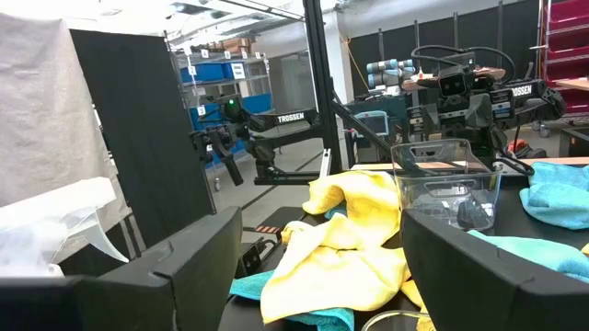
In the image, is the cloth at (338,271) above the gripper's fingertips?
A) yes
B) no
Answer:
B
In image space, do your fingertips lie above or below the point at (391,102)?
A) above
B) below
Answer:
B
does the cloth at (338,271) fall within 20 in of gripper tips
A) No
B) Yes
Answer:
B
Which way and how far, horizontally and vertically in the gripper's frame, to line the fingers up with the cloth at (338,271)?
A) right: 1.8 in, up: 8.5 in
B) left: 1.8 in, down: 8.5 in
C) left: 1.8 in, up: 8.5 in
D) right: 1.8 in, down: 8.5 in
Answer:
D
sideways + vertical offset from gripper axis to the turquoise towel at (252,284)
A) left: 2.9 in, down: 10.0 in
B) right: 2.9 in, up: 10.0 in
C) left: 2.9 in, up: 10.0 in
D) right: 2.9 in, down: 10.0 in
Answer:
A
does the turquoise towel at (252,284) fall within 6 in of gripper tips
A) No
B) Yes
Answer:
A
